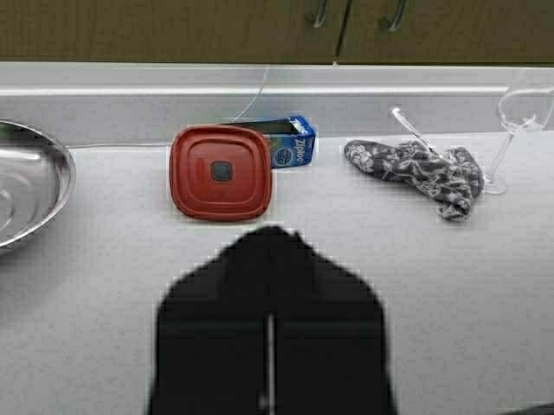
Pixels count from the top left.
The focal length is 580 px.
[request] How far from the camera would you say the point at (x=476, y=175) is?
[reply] roughly 86.2 cm
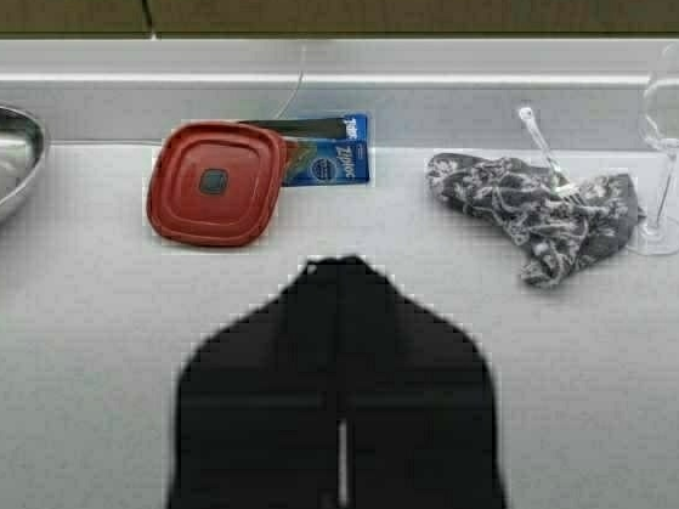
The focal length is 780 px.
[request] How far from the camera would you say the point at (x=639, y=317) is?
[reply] roughly 67.2 cm
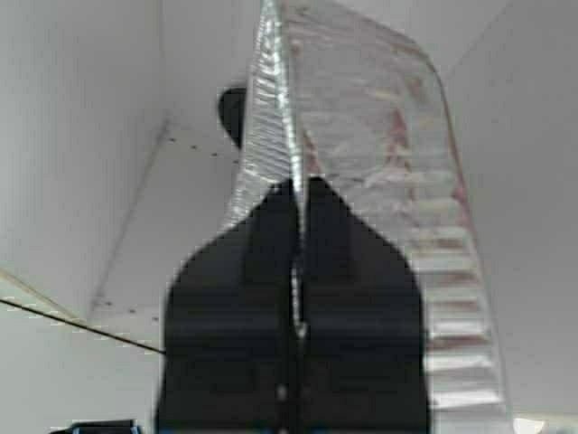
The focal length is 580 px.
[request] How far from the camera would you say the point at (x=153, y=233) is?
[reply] roughly 89.1 cm
